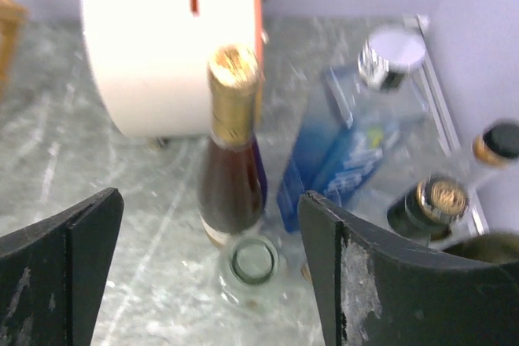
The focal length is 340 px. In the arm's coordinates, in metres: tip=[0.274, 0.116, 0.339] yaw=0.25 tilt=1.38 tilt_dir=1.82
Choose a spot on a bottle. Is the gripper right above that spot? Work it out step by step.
Bottle: at (366, 104)
Going straight down, the gripper lands at: (226, 294)
Offset right in the picture: about 0.098 m
Offset up in the picture: about 0.081 m
Picture right, in the arm's axes = (cos(yaw), sin(yaw)) = (cos(0.25), sin(0.25)) = (0.969, 0.247)
Picture up, in the arm's axes = (-sin(yaw), cos(yaw)) = (-0.247, 0.969)
Move = offset right * picture right + offset up * picture up = 0.098 * (0.969, 0.247) + 0.081 * (-0.247, 0.969) = (0.075, 0.103) m
Goal = tip + move = (0.274, 0.116) + (0.075, 0.103) = (0.349, 0.219) m
Length of the move = sqrt(0.075^2 + 0.103^2) = 0.127 m
Lined up (within 0.02 m)? 0.127 >= 0.02, so no
